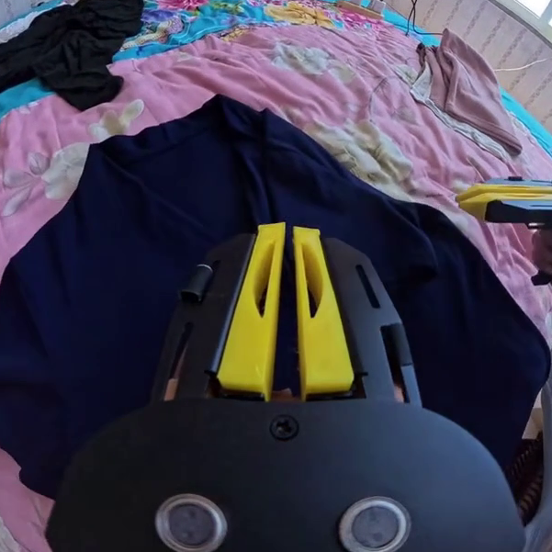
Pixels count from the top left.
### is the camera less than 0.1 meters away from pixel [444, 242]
no

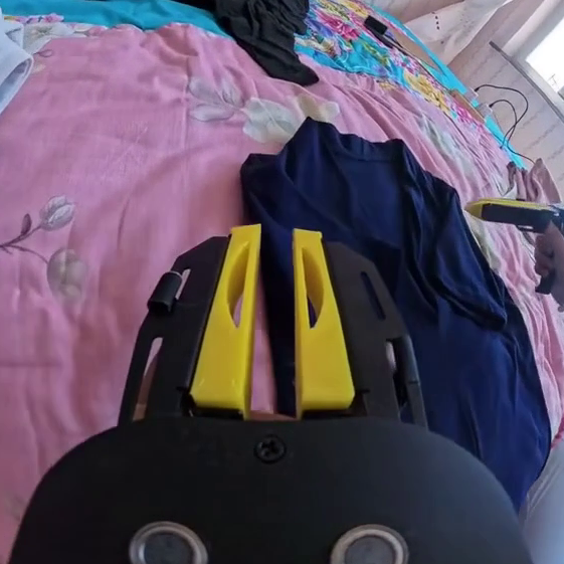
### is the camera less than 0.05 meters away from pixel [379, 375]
no

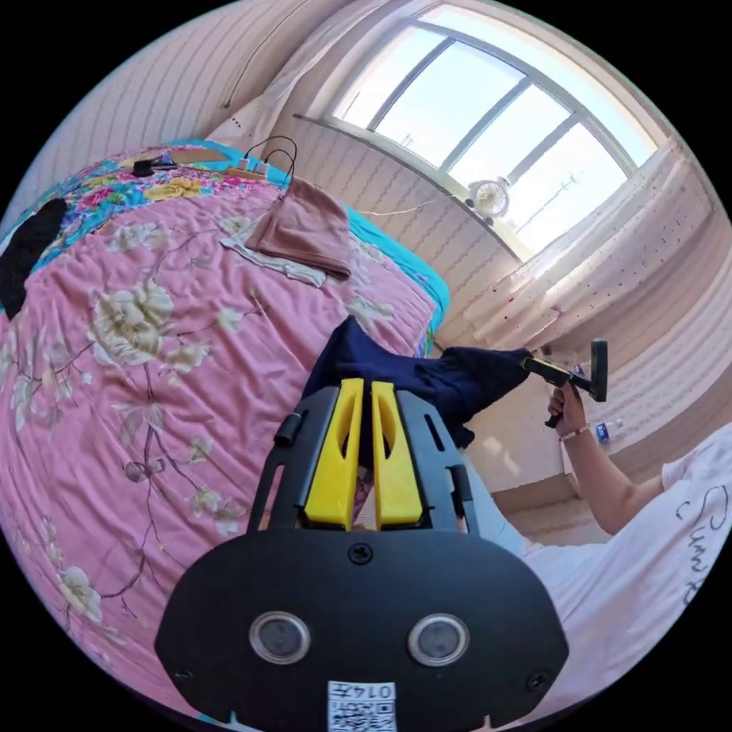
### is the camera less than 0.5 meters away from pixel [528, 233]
no

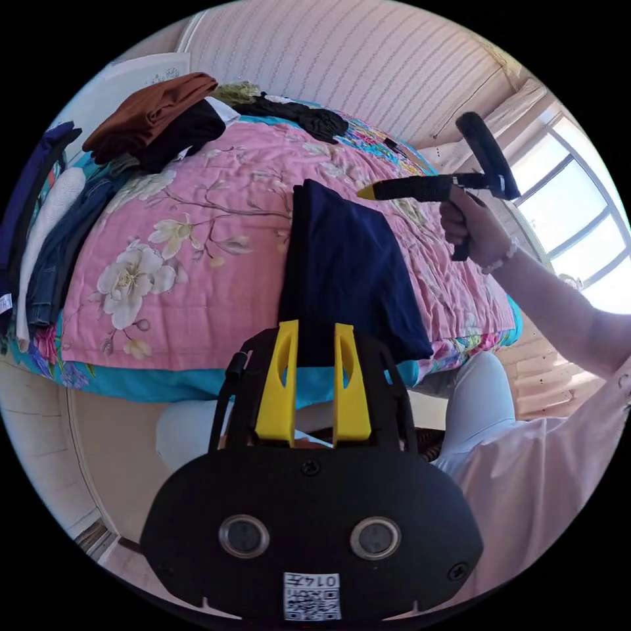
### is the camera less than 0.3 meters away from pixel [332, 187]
no

